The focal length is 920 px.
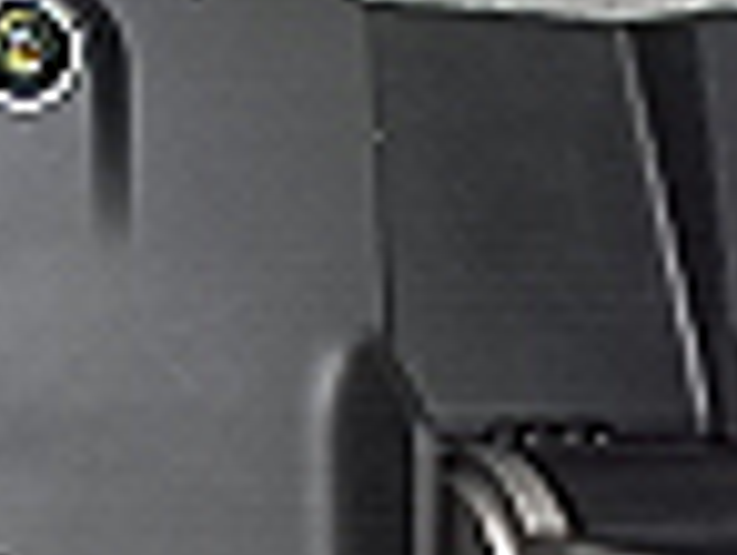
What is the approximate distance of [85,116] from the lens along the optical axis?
1.361 feet

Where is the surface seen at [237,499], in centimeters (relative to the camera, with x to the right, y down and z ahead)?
(-5.9, 9.9, 40.0)

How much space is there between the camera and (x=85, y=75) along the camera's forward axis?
41.7cm

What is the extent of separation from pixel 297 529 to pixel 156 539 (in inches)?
2.49

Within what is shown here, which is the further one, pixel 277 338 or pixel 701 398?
pixel 701 398

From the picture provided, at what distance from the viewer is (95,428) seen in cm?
38.9

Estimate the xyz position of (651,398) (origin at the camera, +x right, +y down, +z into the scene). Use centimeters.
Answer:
(14.8, 6.7, 52.6)

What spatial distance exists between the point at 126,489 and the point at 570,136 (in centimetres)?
32.9

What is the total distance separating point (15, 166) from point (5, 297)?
0.061m

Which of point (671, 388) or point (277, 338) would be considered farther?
point (671, 388)

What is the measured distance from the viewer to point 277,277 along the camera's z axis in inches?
17.04

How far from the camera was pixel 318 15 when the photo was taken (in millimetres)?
472

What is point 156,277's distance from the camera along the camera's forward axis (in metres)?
0.413

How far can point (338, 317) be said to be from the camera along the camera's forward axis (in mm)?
438

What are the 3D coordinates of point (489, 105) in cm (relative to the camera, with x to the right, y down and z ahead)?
(6.5, -9.6, 54.9)

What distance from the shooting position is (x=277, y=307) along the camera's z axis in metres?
0.429

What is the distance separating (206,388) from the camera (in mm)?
409

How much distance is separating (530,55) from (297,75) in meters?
0.171

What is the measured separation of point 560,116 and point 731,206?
10.4 centimetres

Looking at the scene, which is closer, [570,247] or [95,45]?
[95,45]

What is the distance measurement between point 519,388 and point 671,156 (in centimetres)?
16.9
